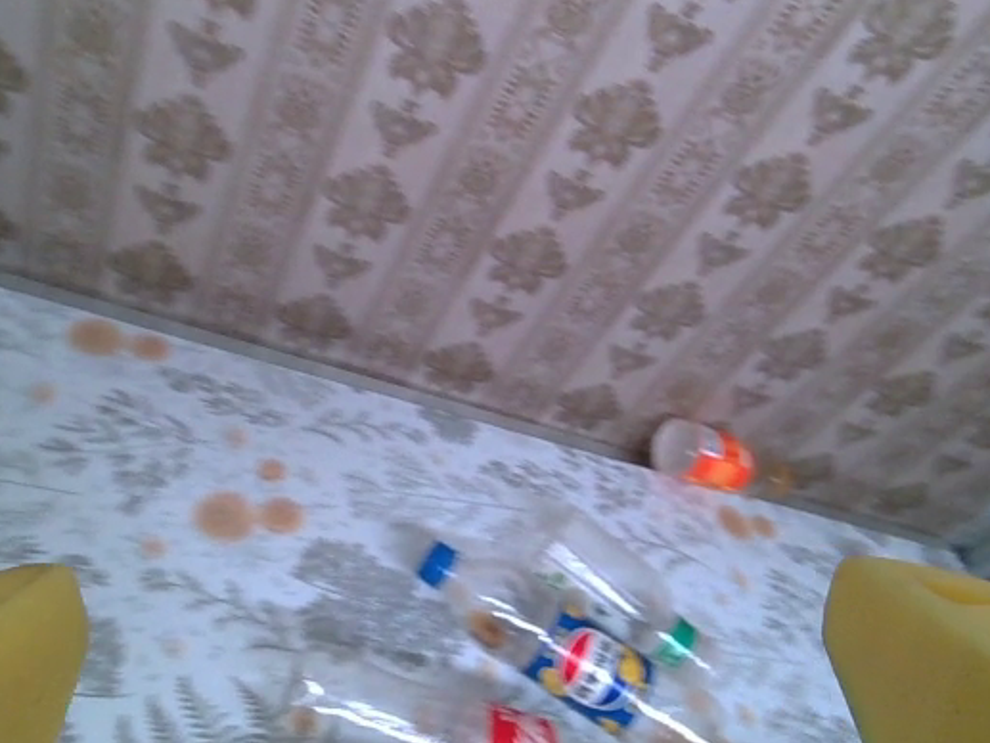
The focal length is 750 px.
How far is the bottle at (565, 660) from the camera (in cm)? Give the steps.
Actual size ≈ 5.4 cm
Opposite edges: (546, 689), (592, 621)
Size in the image = √((592 - 546)² + (689 - 621)²) = 82 px
Depth = focal length · actual size / size in the image = 750 · 5.4 / 82 = 49.4 cm
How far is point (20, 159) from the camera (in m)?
0.549
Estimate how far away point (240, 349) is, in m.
0.638
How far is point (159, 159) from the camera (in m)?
0.551
